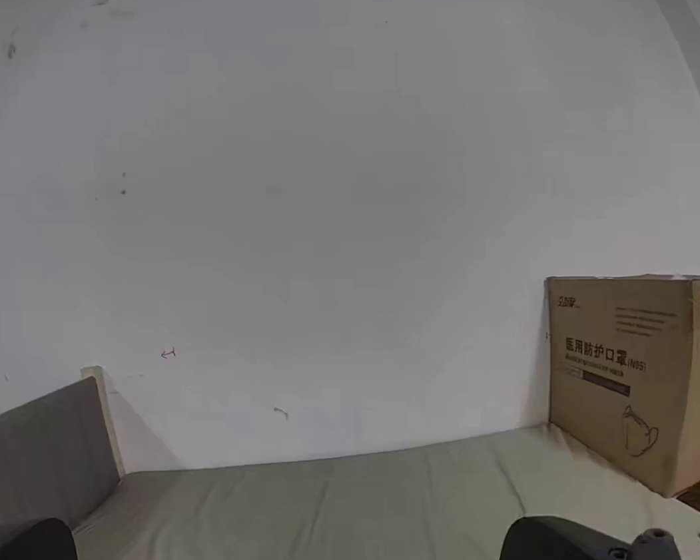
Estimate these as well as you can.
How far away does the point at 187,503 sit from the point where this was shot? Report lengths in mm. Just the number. 827
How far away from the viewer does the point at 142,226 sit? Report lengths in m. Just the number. 1.078
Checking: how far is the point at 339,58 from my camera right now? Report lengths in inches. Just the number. 46.1
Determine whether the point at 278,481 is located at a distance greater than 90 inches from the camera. No.
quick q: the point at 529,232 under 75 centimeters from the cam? No.
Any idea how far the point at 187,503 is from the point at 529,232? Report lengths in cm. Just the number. 135.2
